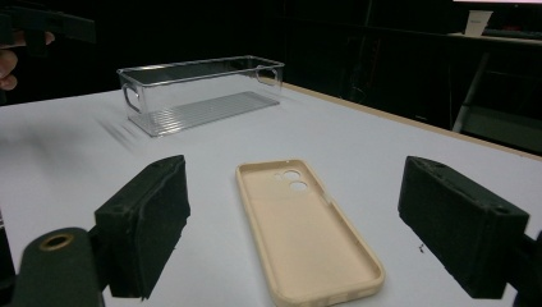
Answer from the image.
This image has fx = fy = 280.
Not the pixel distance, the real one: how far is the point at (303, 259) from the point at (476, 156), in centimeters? around 30.7 centimeters
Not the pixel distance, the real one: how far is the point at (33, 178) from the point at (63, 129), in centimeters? around 13.0 centimeters
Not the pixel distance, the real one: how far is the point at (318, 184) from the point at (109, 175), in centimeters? around 21.8 centimeters
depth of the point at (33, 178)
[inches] around 10.9 inches
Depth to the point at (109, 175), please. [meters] around 0.289 meters
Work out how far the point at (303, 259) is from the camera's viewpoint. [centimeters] around 20.5 centimeters
